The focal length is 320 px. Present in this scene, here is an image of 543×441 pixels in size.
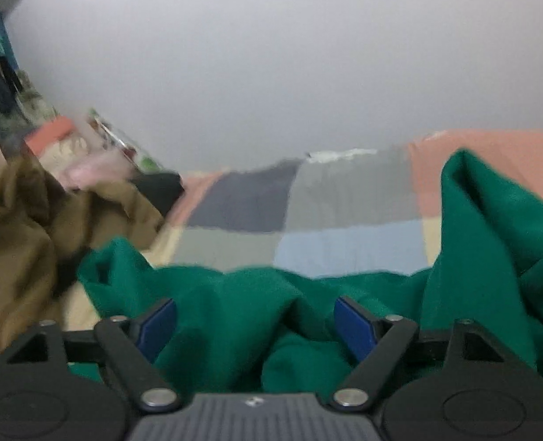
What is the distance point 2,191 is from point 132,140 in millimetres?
1389

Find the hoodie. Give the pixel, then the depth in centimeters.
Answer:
(494, 261), 10.9 centimeters

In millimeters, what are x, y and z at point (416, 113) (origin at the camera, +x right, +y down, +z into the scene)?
(581, -425, 1178)

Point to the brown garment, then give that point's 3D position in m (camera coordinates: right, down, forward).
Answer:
[17, 252], at (-0.376, 0.046, 0.382)

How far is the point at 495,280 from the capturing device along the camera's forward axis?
0.349 ft

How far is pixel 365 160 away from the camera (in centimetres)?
40.5

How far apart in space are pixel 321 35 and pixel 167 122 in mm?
849

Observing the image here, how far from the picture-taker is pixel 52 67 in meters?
1.465

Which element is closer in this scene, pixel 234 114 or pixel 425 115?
pixel 425 115

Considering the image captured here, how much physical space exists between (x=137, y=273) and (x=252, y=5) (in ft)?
4.063

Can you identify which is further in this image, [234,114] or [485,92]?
[234,114]

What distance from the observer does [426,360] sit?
3.15 inches

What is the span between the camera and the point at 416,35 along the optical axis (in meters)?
0.994

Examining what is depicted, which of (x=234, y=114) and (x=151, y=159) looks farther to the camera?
(x=151, y=159)

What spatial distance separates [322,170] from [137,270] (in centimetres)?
28.1

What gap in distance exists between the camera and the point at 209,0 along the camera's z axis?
111.3 centimetres

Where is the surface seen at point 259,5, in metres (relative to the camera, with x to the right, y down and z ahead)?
(-0.038, -0.840, 1.090)

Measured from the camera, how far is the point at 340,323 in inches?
4.63

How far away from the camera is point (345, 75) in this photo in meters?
1.178
